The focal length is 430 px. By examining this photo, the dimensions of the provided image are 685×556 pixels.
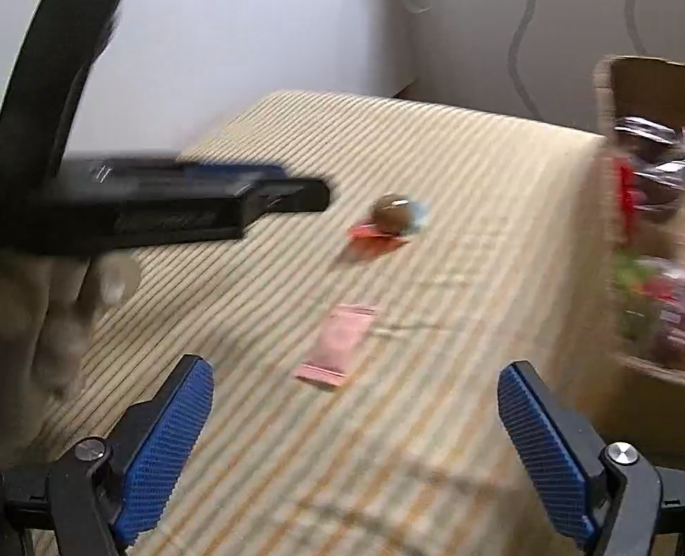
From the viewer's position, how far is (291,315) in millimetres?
234

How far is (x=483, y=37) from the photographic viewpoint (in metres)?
0.548

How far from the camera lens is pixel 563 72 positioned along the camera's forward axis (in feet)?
1.647

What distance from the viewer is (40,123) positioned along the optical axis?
0.103 m

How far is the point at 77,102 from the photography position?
11.1 centimetres

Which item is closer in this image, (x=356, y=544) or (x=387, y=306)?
(x=356, y=544)

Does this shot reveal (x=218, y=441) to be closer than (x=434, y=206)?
Yes

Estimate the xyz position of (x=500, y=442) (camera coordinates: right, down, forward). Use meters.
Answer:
(0.063, 0.068, 0.157)

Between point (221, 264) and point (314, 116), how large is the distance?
0.197m

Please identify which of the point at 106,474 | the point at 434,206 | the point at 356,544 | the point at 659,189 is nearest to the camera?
the point at 106,474

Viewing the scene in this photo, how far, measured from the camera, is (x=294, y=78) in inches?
20.31

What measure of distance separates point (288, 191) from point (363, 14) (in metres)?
0.513

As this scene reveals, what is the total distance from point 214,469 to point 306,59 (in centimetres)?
50.9

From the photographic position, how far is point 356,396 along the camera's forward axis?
0.190m

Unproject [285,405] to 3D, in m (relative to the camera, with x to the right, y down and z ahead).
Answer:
(-0.027, 0.060, 0.194)

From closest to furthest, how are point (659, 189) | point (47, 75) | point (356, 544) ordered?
1. point (47, 75)
2. point (356, 544)
3. point (659, 189)

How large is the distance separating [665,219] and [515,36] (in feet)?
1.558

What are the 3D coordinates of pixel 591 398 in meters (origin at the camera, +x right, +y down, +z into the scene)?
(0.106, 0.053, 0.158)

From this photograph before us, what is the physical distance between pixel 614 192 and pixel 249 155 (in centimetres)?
30.7

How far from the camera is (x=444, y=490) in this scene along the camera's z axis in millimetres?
149

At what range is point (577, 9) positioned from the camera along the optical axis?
42.4 cm

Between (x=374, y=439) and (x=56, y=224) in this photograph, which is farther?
(x=374, y=439)

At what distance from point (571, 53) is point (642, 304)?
19.80 inches
